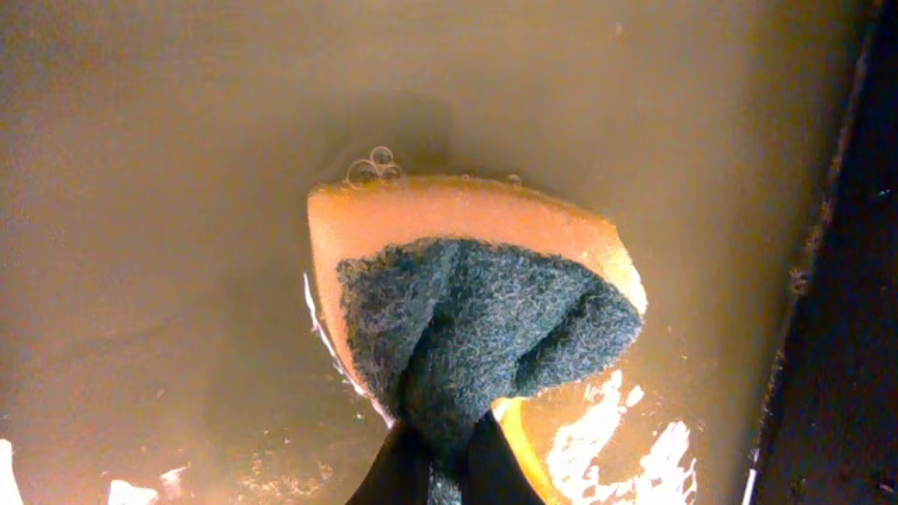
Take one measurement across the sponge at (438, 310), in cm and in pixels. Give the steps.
Physical size: about 5.5 cm
Endpoints: (345, 372), (586, 212)
Size in the image = sqrt((586 - 345)^2 + (372 - 212)^2) = 289 px
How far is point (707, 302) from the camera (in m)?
0.100
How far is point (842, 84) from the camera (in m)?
0.092
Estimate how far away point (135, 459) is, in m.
0.090
